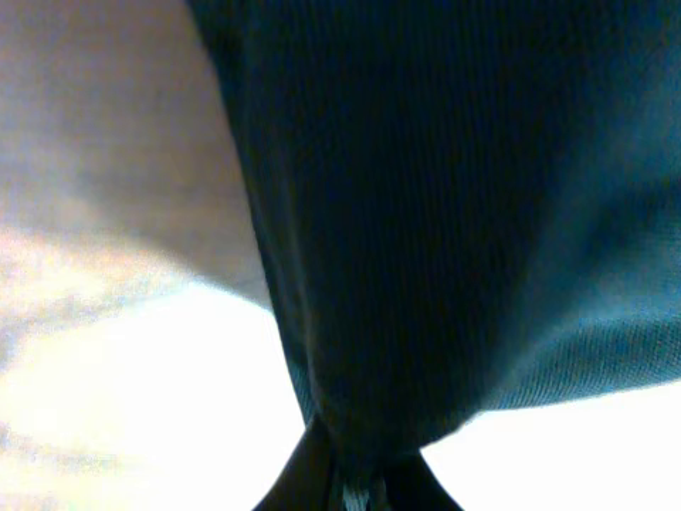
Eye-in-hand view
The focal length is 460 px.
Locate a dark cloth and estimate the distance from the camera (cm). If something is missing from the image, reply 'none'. (494, 212), 8.2 cm
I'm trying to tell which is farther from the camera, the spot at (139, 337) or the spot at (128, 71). The spot at (139, 337).
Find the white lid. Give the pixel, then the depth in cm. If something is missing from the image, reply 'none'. none
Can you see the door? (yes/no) No.
